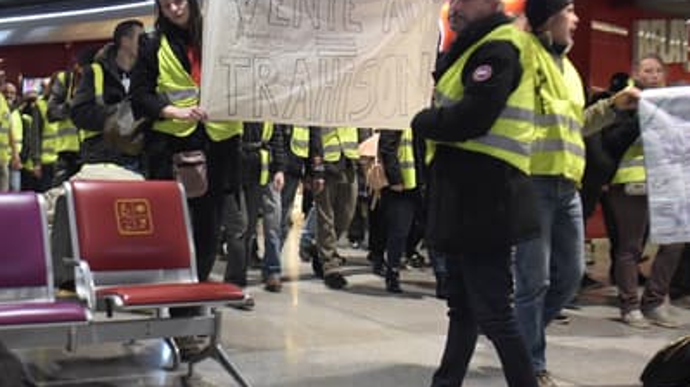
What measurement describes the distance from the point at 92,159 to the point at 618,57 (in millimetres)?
7894

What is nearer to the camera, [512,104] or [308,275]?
[512,104]

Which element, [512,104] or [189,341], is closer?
[512,104]

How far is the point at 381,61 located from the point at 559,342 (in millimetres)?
2040

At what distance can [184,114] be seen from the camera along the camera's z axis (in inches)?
161

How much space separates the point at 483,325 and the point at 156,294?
129cm

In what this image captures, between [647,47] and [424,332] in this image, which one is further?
[647,47]

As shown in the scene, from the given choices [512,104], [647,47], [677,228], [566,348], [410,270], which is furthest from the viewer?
[647,47]

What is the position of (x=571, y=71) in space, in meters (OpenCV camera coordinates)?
(1.20, -0.66, 4.96)

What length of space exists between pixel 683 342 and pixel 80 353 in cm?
334

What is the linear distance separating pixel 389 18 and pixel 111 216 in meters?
1.63

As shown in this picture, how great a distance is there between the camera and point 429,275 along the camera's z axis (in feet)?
26.2

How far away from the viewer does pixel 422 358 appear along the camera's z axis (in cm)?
480

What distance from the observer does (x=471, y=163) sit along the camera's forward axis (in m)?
3.34

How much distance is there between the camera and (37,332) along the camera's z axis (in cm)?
338

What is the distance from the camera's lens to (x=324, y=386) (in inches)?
166

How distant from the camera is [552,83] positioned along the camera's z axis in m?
4.26

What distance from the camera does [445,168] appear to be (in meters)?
3.42

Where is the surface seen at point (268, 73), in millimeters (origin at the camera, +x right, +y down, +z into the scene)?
(-354, -558, 4165)

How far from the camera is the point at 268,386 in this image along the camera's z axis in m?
4.17

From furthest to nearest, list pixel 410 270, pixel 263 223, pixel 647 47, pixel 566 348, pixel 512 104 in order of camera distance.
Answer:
pixel 647 47, pixel 410 270, pixel 263 223, pixel 566 348, pixel 512 104

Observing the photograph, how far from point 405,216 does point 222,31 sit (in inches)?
131

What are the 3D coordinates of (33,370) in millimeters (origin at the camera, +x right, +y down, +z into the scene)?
(-1492, 851, 4287)
